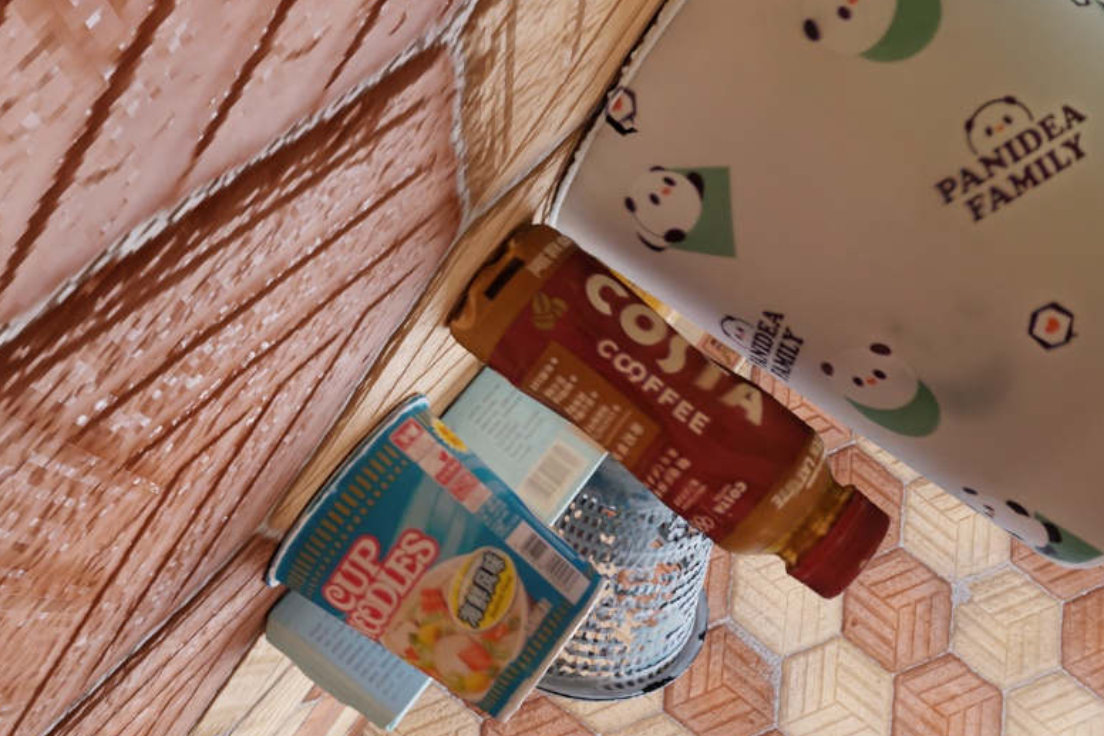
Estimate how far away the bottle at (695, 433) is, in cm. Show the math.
Opposite edges: (481, 266), (864, 564)
True size ~ 18.2 cm
Apparent size = sqrt((864 - 481)**2 + (564 - 266)**2) = 485 px
Focal length ~ 1310 px
Distance from the camera = focal length * true size / apparent size = 1310 * 18.2 / 485 = 49.2 cm
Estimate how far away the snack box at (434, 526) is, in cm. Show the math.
Opposite edges: (553, 411), (337, 698)
True size ~ 17.3 cm
Apparent size = sqrt((553 - 337)**2 + (698 - 411)**2) = 359 px
Distance from the camera = focal length * true size / apparent size = 1310 * 17.3 / 359 = 63.1 cm
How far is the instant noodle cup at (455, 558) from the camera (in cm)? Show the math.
Opposite edges: (324, 484), (549, 665)
True size ~ 11.7 cm
Apparent size = sqrt((549 - 324)**2 + (665 - 484)**2) = 289 px
Distance from the camera = focal length * true size / apparent size = 1310 * 11.7 / 289 = 53.0 cm
